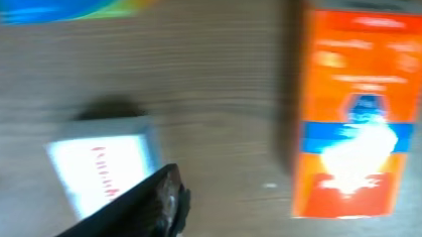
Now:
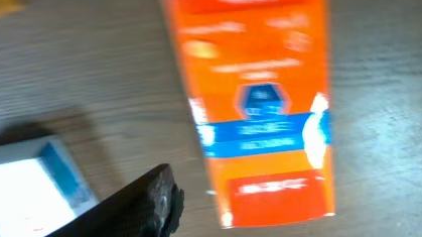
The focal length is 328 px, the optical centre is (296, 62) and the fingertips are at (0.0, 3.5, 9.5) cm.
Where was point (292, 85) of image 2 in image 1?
[394, 98]
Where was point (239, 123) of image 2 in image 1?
[338, 125]
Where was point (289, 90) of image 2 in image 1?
[390, 102]
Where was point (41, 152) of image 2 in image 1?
[141, 130]
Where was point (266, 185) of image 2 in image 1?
[343, 182]
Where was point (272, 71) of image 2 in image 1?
[382, 84]
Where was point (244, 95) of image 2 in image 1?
[352, 102]
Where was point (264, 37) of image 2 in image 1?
[383, 57]
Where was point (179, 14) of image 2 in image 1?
[321, 28]
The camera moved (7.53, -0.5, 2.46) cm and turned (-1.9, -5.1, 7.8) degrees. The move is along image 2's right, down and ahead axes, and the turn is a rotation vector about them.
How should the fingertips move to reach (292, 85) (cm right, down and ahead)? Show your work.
Same point in image 1: (394, 98)
Lens distortion: small
Without the rotation = (394, 98) rotated by (1.9, 5.1, -7.8) degrees = (430, 72)
Shift in x = 430 - 292 = 138 px
Pixels from centre = 430 - 296 = 134 px
Depth = (focal length * move right - pixels from centre * move ahead) / shift = (328 * 7.53 - 134 * 2.46) / 138 = (2469.84 - 329.64) / 138 = 2140.2 / 138 = 15.5 cm
Right of the camera = (x - centre x) * depth / focal length = (292 - 296) * 15.5 / 328 = -0.2 cm
Down from the camera = (y - centre y) * depth / focal length = (85 - 62) * 15.5 / 328 = 1.1 cm
Offset = (right, down, depth) - fingertips = (-0.2, 1.1, 15.5) - (0.0, 3.5, 9.5) = (-0.2, -2.4, 6.0) cm
Between the fingers? no
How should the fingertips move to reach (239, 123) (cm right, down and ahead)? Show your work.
Same point in image 1: (338, 125)
Lens distortion: small
Without the rotation = (338, 125) rotated by (1.9, 5.1, -7.8) degrees = (375, 106)
Shift in x = 375 - 239 = 136 px
Pixels from centre = 375 - 296 = 79 px
Depth = (focal length * move right - pixels from centre * move ahead) / shift = (328 * 7.53 - 79 * 2.46) / 136 = (2469.84 - 194.34) / 136 = 2275.5 / 136 = 16.7 cm
Right of the camera = (x - centre x) * depth / focal length = (239 - 296) * 16.7 / 328 = -2.9 cm
Down from the camera = (y - centre y) * depth / focal length = (123 - 62) * 16.7 / 328 = 3.1 cm
Offset = (right, down, depth) - fingertips = (-2.9, 3.1, 16.7) - (0.0, 3.5, 9.5) = (-2.9, -0.4, 7.2) cm
Between the fingers? no
